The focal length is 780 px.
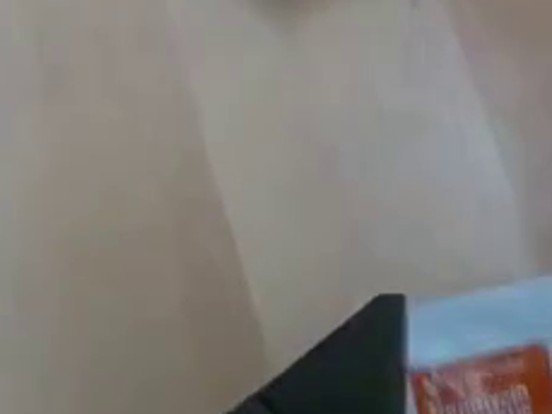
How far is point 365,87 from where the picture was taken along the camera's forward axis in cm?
12.5

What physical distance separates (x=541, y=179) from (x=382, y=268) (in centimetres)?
2.9

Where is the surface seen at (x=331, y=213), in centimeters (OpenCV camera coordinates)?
(0.9, 0.1, 12.2)

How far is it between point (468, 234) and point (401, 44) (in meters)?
0.03

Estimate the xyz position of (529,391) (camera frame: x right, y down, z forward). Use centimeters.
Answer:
(3.8, 2.8, 11.5)

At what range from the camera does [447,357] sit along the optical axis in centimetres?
11.7

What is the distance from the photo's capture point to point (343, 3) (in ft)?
0.42

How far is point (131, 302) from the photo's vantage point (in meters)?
0.12

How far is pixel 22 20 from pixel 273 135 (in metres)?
0.04

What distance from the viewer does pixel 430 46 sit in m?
0.12

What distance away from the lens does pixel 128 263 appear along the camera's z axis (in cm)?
12.4

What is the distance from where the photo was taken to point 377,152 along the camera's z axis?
0.12 metres

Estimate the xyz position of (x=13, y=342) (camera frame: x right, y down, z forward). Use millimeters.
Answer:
(-37, 20, 123)

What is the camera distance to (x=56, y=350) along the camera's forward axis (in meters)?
0.12

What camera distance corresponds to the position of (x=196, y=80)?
12.7 centimetres

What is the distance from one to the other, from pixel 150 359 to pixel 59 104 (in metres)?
0.04

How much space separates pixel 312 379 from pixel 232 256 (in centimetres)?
4.4

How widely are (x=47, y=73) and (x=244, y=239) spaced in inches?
1.58
